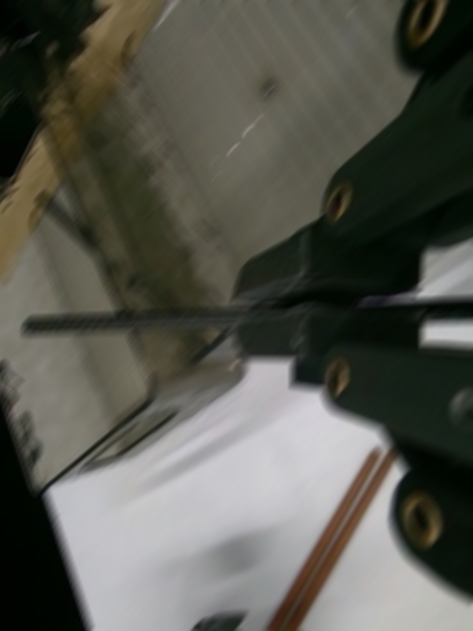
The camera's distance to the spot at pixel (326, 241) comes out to 2.9 inches.
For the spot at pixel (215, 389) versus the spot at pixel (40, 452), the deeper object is the spot at pixel (40, 452).
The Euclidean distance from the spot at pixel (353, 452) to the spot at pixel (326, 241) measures 7.0 inches.
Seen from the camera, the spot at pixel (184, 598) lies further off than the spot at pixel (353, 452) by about 3.3 inches.
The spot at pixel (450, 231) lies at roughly 2.7 inches from the camera.
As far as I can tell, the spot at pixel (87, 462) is 10.3 inches from the camera.
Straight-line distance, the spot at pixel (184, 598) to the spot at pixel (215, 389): 7.1 inches.
